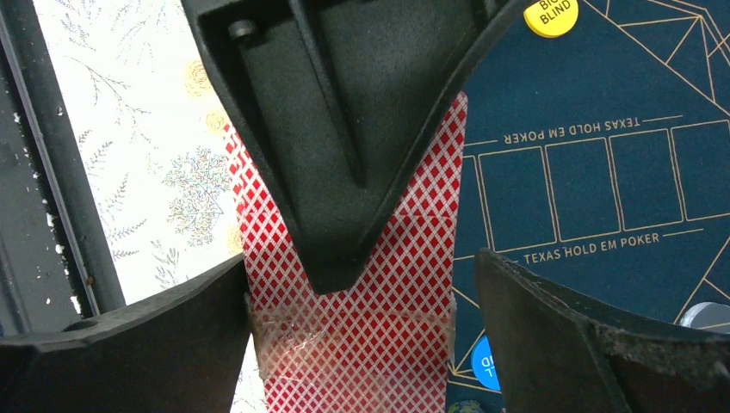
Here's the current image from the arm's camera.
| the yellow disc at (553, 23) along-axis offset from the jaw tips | 265 millimeters |
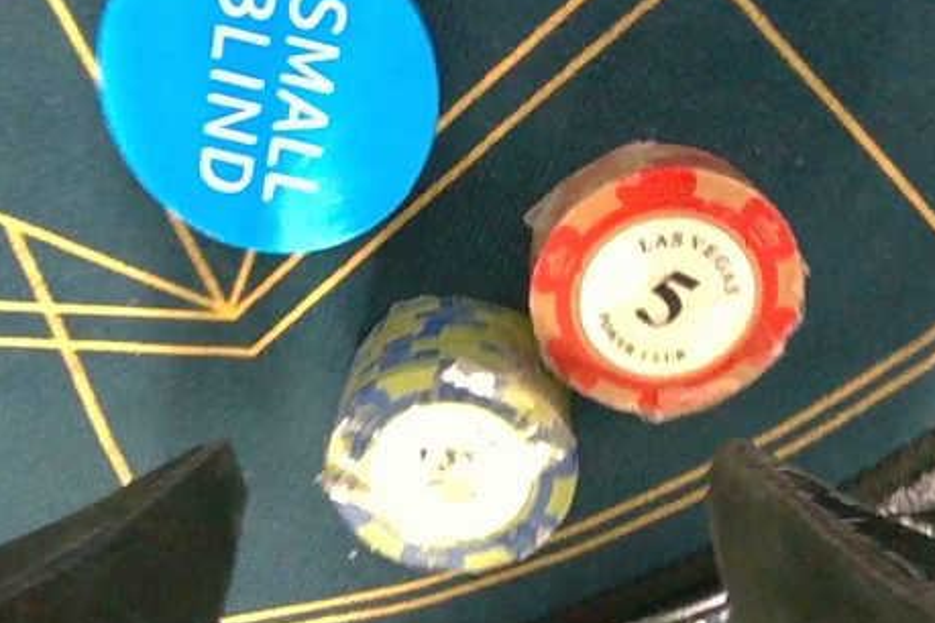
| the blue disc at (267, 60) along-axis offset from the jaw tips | 31 millimeters |
